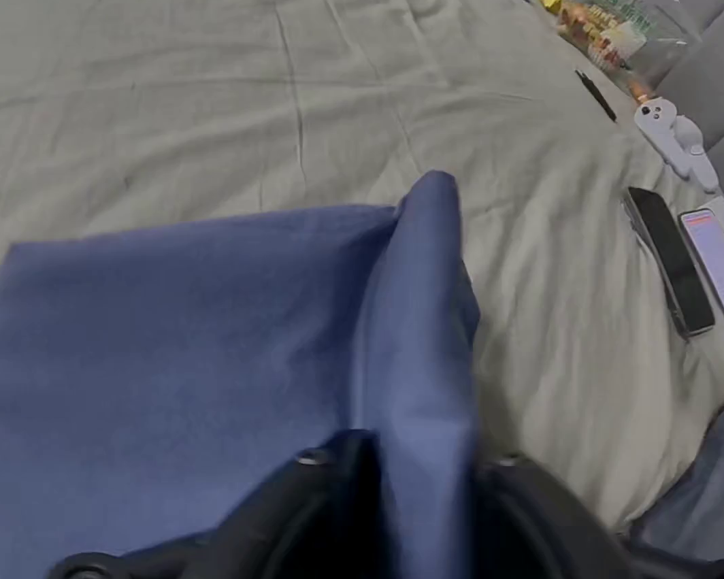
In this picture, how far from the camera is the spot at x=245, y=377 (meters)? 0.164 meters
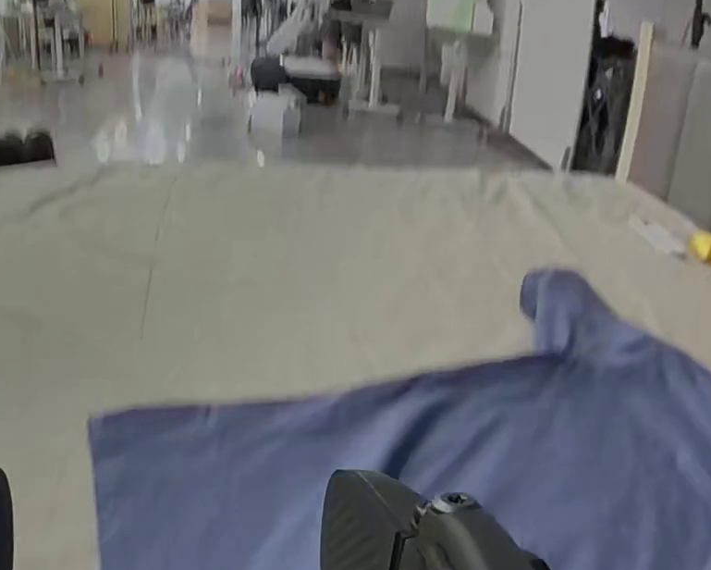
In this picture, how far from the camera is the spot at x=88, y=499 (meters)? 0.320 meters
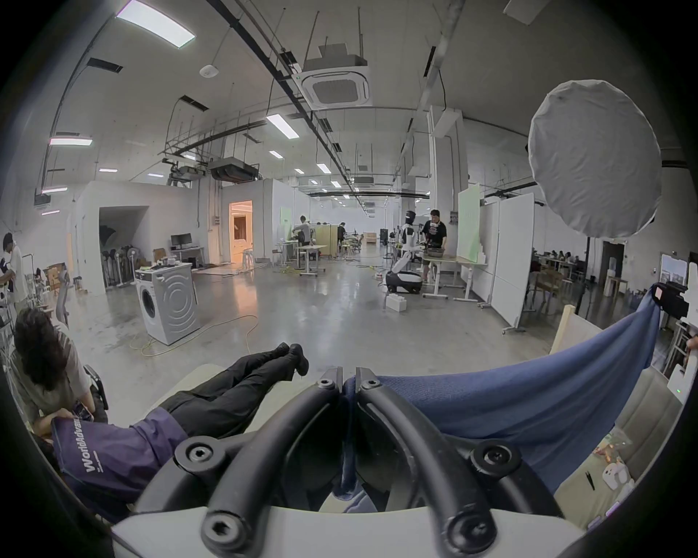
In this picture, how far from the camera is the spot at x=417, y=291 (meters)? 3.799 meters
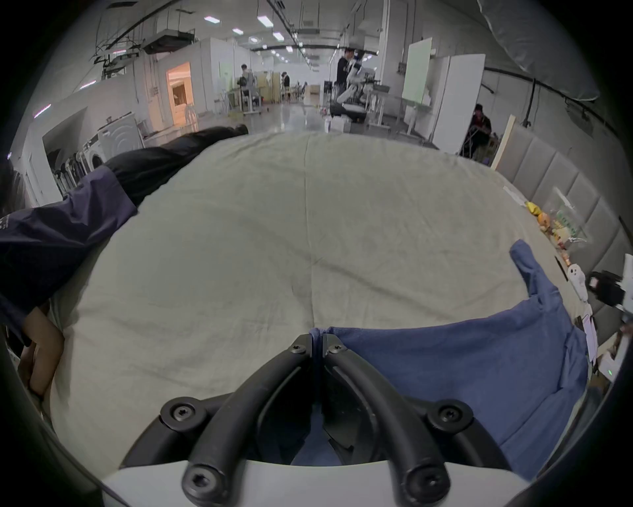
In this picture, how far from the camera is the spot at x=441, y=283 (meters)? 0.219 meters
